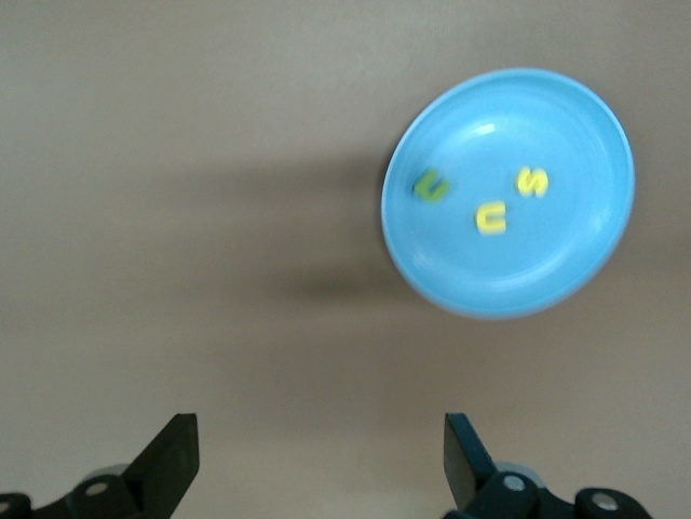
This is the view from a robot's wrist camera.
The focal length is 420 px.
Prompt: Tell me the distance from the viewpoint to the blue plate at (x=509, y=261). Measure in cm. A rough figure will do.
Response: 36

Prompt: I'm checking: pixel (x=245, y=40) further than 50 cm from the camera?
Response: no

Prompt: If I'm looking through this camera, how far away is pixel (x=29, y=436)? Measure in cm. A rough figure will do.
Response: 45

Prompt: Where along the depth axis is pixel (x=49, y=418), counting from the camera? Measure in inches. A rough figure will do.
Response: 17

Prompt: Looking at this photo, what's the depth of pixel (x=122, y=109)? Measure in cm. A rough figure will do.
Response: 33

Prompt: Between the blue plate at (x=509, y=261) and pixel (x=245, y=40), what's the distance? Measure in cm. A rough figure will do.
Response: 28

